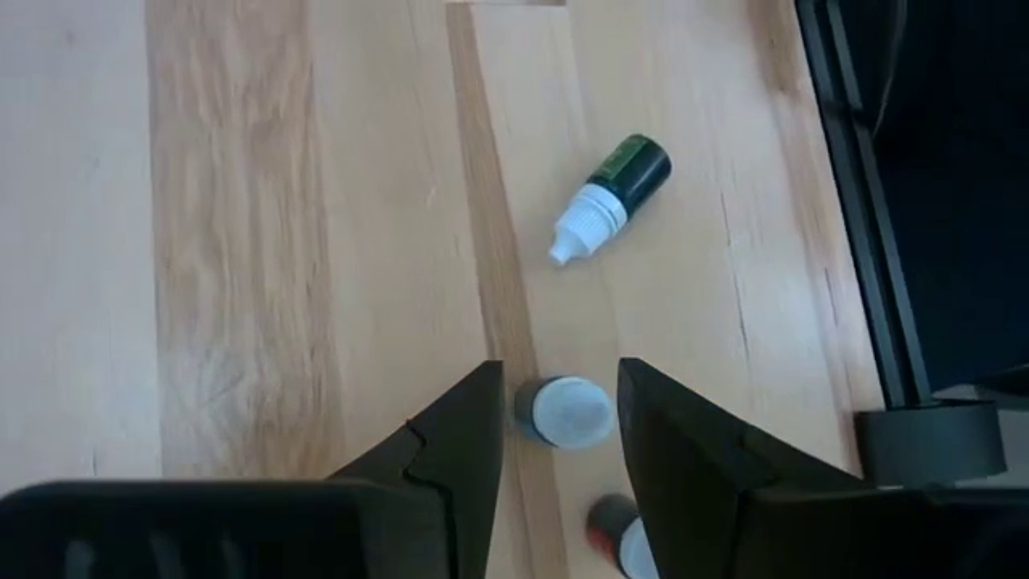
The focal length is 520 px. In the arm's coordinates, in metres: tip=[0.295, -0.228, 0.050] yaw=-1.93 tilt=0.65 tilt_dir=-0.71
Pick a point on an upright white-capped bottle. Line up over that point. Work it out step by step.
Upright white-capped bottle: at (566, 412)
Spot straight below the gripper: (536, 392)
Offset right in the picture ≈ 0.007 m
Offset up in the picture ≈ -0.005 m
Picture right, in the arm's axes = (cos(yaw), sin(yaw)) = (cos(-1.93), sin(-1.93)) = (-0.352, -0.936)
Picture up, in the arm's axes = (-sin(yaw), cos(yaw)) = (0.936, -0.352)
Move = offset right · picture right + offset up · picture up = 0.007 · (-0.352, -0.936) + (-0.005) · (0.936, -0.352) = (-0.007, -0.005) m
New position = tip + move = (0.295, -0.228) + (-0.007, -0.005) = (0.288, -0.233) m
Distance to move = √((-0.007)² + (-0.005)²) = 0.009 m
Lined up already (within 0.02 m)? 0.009 < 0.02, so yes
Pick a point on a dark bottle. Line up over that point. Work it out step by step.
Dark bottle: at (611, 182)
Spot straight below the gripper: (536, 392)
Offset right in the picture ≈ 0.026 m
Offset up in the picture ≈ 0.063 m
Picture right, in the arm's axes = (cos(yaw), sin(yaw)) = (cos(-1.93), sin(-1.93)) = (-0.352, -0.936)
Picture up, in the arm's axes = (-sin(yaw), cos(yaw)) = (0.936, -0.352)
Move = offset right · picture right + offset up · picture up = 0.026 · (-0.352, -0.936) + 0.063 · (0.936, -0.352) = (0.050, -0.047) m
New position = tip + move = (0.295, -0.228) + (0.050, -0.047) = (0.345, -0.275) m
Distance to move = √(0.050² + (-0.047)²) = 0.069 m
Lined up already (within 0.02 m)? 0.069 ≥ 0.02, so no
